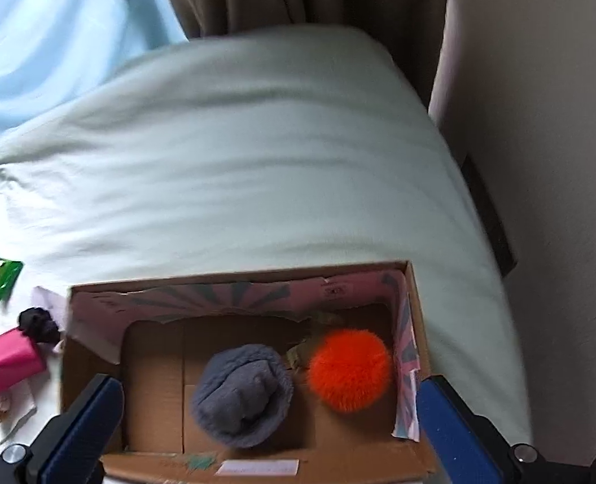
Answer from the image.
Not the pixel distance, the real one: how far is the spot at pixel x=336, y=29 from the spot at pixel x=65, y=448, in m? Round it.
~0.64 metres

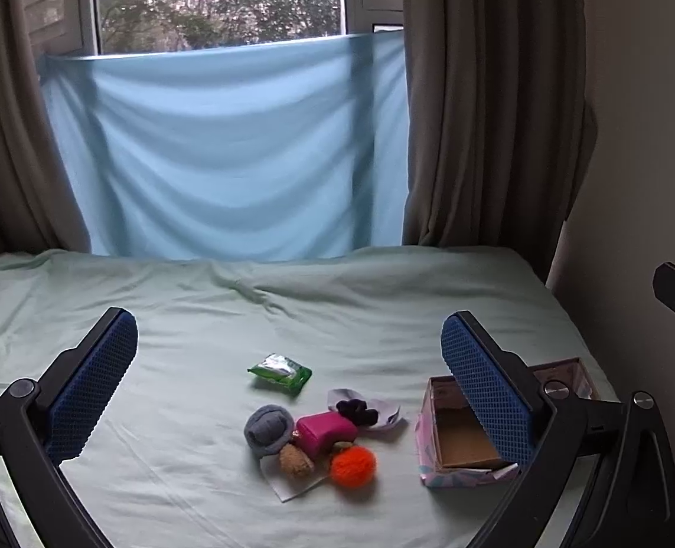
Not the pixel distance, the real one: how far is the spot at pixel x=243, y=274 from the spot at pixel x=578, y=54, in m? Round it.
~1.12 metres

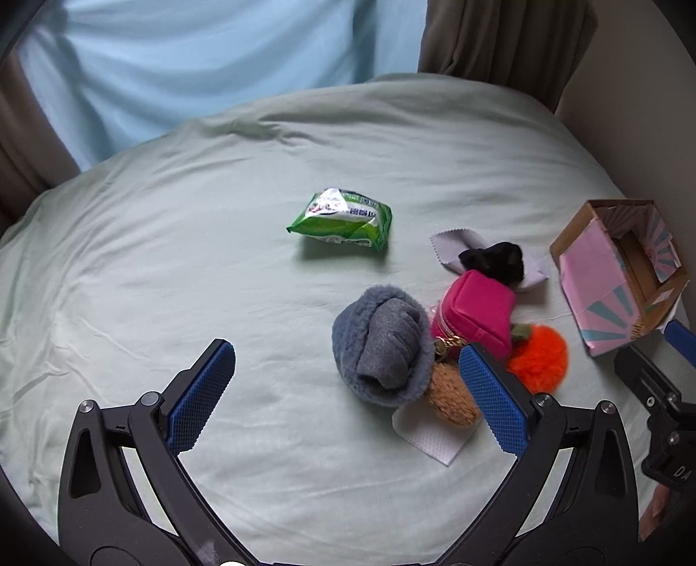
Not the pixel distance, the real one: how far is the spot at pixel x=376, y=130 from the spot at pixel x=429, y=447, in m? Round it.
~0.45 metres

